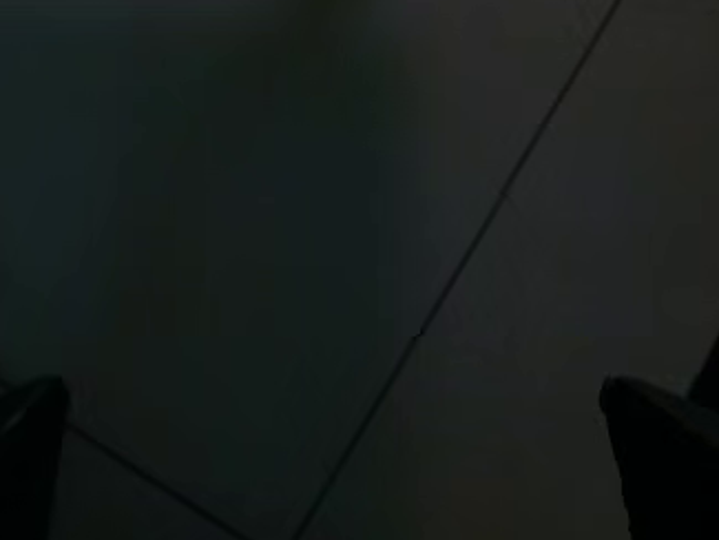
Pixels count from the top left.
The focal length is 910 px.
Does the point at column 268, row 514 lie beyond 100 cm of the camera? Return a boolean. False
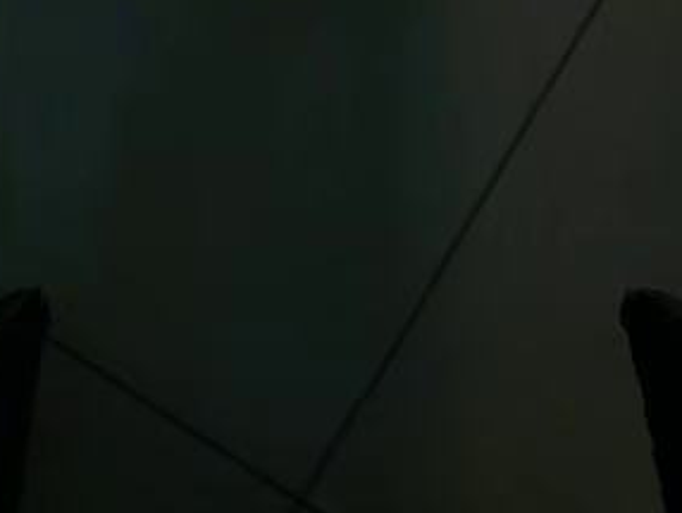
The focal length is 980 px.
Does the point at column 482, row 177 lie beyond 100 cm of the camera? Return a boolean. False
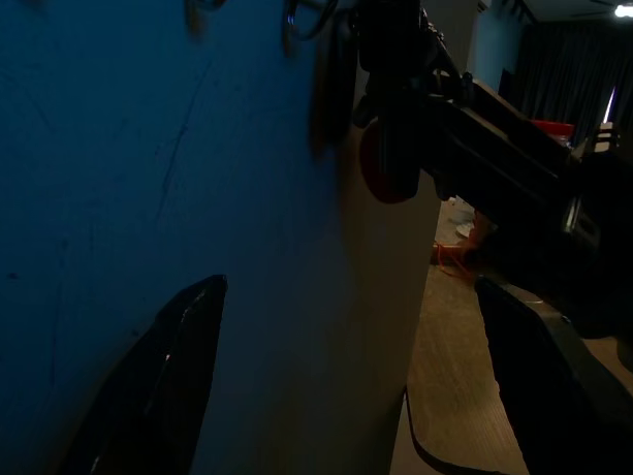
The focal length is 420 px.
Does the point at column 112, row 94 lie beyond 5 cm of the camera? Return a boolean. True
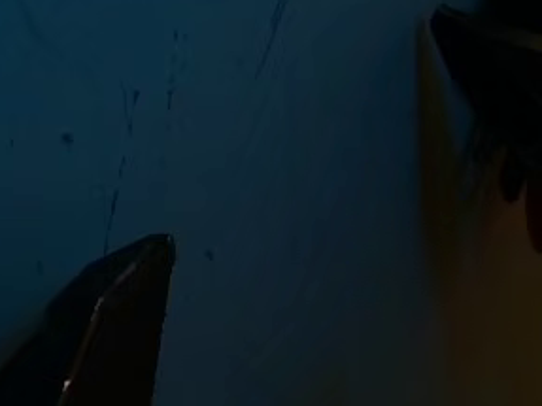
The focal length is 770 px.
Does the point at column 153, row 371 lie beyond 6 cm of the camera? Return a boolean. True
